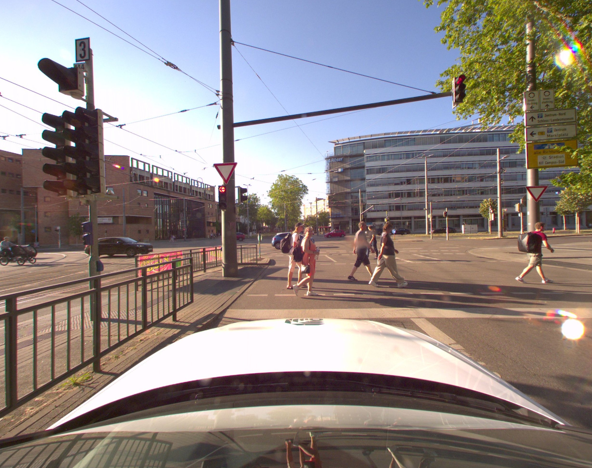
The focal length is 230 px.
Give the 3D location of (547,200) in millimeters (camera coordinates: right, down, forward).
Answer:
(61961, -8192, 55939)

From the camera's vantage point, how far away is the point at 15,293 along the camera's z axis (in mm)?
1853

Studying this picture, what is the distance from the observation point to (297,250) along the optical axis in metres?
5.52

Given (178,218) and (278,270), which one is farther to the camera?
(178,218)

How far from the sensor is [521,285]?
609 cm

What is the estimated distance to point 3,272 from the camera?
39.7 feet

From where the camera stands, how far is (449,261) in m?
10.7

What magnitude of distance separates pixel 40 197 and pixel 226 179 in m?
69.9

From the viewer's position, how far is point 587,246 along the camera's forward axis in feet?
47.3

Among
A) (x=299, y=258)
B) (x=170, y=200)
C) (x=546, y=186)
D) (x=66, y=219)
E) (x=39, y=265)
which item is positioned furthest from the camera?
(x=170, y=200)

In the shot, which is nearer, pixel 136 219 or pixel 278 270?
pixel 278 270

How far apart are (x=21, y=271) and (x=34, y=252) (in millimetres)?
5107

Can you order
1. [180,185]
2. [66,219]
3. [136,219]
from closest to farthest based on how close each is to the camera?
[66,219] → [136,219] → [180,185]

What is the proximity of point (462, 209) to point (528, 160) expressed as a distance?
55533 millimetres

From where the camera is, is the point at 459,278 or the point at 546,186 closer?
the point at 459,278

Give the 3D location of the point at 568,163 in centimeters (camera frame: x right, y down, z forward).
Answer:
(1227, -315, 1017)

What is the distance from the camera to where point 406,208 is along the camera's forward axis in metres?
58.5

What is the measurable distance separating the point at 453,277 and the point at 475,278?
0.61 meters

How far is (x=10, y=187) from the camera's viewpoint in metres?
53.8

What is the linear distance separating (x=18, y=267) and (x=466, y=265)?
2342 cm

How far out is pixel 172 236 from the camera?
2312 inches

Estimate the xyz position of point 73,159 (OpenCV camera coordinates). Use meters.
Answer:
(-3.79, -1.25, 4.03)

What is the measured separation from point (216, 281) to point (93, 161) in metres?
4.66
